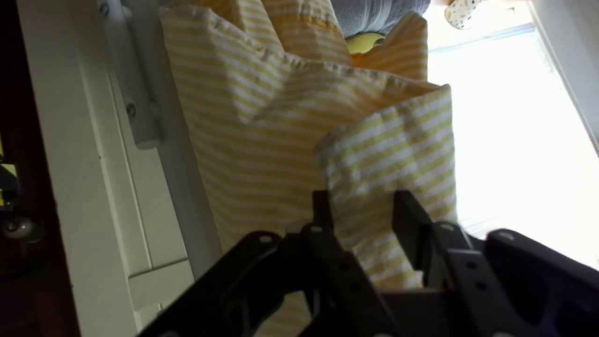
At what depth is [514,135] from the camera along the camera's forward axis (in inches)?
39.87

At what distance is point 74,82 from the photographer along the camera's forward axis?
2.751 ft

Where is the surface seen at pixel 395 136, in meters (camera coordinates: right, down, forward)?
(0.044, -0.016, 0.163)

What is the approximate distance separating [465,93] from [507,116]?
145 mm

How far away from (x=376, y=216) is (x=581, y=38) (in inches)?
49.23

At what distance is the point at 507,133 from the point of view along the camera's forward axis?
39.84 inches

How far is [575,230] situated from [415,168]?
43.63 inches

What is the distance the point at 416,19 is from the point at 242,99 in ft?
0.493

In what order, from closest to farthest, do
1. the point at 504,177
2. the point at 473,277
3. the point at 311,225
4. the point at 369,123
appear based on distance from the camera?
the point at 473,277, the point at 311,225, the point at 369,123, the point at 504,177

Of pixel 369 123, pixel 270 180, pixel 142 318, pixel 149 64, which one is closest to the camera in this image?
pixel 369 123

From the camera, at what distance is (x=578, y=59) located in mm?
1018

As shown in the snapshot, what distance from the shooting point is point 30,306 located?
2.475 ft

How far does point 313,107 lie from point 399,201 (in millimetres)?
69

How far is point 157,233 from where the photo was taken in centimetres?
80.7

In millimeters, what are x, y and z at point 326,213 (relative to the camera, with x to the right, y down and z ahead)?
(10, 18, 142)

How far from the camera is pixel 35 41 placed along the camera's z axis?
839 millimetres

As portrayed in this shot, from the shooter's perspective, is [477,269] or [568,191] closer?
[477,269]

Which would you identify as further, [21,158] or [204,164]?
[21,158]

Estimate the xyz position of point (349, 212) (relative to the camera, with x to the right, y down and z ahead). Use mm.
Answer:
(22, 19, 159)

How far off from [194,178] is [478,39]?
109.0 centimetres

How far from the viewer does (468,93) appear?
101.5 cm

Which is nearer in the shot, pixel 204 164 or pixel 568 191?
pixel 204 164

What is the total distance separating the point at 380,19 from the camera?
70.6cm
